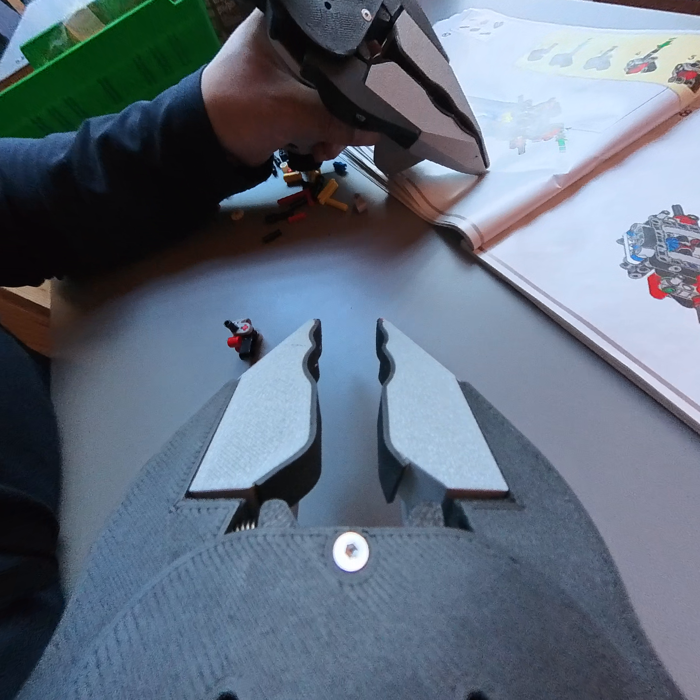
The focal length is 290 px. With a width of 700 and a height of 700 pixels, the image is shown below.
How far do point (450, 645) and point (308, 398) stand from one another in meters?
0.060

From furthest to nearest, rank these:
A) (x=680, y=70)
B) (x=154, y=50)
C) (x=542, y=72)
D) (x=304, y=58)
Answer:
1. (x=154, y=50)
2. (x=542, y=72)
3. (x=680, y=70)
4. (x=304, y=58)

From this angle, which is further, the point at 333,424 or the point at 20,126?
the point at 20,126

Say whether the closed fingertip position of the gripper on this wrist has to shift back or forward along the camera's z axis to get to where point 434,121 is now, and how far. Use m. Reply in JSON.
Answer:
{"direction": "forward", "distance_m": 0.024}

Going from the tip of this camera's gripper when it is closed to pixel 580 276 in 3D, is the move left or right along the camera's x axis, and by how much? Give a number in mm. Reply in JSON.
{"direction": "right", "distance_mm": 124}

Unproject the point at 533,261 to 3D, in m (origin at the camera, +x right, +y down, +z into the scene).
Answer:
(0.105, -0.051, 0.169)

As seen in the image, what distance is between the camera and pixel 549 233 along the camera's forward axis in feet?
0.566

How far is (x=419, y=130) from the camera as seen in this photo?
172 mm

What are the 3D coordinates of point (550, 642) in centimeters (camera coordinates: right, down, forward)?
(2.8, 4.0, 4.1)

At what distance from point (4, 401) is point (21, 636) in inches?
5.33

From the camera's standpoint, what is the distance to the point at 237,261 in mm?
250

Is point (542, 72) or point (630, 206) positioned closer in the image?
point (630, 206)

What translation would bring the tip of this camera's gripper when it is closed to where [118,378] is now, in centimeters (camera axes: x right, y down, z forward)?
(-18.3, 3.7, 7.9)

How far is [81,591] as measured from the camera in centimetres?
4.9

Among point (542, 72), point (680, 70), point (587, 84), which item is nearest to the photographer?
point (680, 70)

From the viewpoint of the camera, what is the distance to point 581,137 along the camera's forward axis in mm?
178

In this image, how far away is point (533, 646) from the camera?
0.132ft

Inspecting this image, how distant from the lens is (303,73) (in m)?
0.153

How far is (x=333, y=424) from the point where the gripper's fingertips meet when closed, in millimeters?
59

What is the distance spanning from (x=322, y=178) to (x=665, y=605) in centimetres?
31.7

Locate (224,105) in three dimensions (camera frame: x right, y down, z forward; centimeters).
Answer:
(-8.6, -16.8, 20.1)

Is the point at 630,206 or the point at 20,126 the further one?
the point at 20,126

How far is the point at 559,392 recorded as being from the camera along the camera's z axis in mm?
141

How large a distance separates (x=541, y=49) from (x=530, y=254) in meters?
0.199

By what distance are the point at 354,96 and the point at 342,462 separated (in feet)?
0.638

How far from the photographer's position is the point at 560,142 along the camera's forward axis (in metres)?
0.182

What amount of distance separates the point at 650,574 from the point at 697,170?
206 mm
